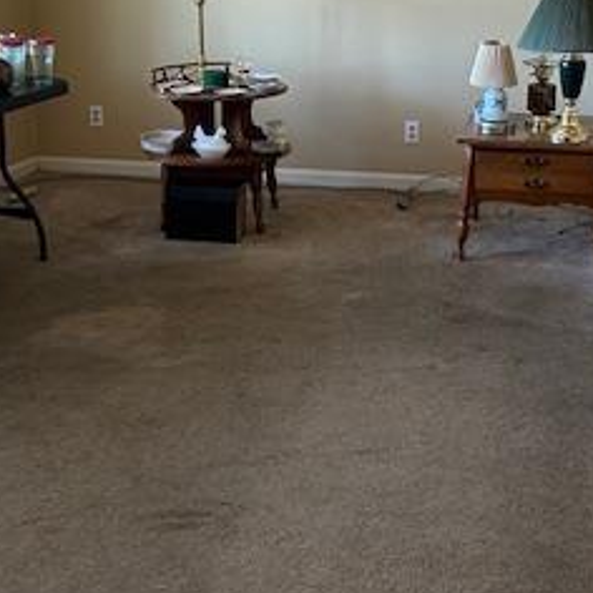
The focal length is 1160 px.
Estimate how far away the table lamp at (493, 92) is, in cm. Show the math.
Edge pixels: (500, 40), (482, 133)
True size ≈ 38.7 cm
Size in pixels = √((500 - 482)² + (133 - 40)²) = 95 px
Depth = focal length × true size / size in pixels = 1160 × 38.7 / 95 = 472.5 cm
